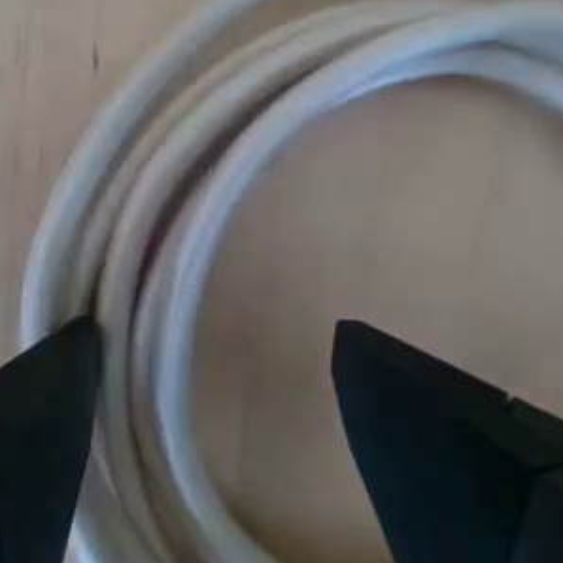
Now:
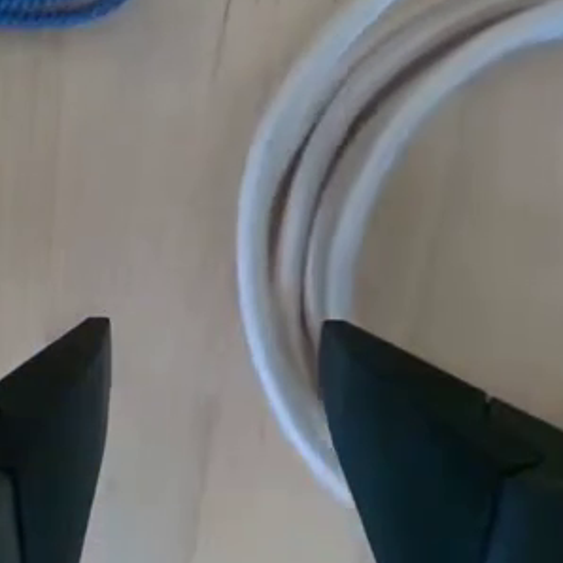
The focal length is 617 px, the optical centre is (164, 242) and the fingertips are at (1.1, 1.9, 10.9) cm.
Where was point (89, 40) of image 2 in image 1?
out of view
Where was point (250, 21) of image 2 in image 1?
out of view
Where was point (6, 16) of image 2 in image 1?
out of view
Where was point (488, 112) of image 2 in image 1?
[309, 171]
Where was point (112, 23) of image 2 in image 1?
out of view
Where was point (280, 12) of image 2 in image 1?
[29, 87]
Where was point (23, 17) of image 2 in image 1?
out of view
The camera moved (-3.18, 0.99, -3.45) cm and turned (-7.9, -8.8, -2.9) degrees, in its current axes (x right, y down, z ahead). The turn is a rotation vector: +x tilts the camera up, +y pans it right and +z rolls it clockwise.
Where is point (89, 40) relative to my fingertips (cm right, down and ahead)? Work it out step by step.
In image 1: out of view, so can't triangulate
Depth by eye ≈ 14.1 cm
Right of the camera = (x - centre x) · depth / focal length = (89 - 164) · 14.1 / 617 = -1.7 cm
Down from the camera = (y - centre y) · depth / focal length = (40 - 242) · 14.1 / 617 = -4.6 cm
From the fingertips = (right, down, depth) - fingertips = (-1.7, -4.6, 14.1) - (1.1, 1.9, 10.9) = (-2.8, -6.5, 3.2) cm
Between the fingers? no
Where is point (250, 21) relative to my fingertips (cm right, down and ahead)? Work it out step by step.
In image 1: out of view, so can't triangulate
Depth by eye ≈ 14.0 cm
Right of the camera = (x - centre x) · depth / focal length = (250 - 164) · 14.0 / 617 = 2.0 cm
Down from the camera = (y - centre y) · depth / focal length = (21 - 242) · 14.0 / 617 = -5.0 cm
From the fingertips = (right, down, depth) - fingertips = (2.0, -5.0, 14.0) - (1.1, 1.9, 10.9) = (0.9, -6.9, 3.1) cm
Between the fingers? no
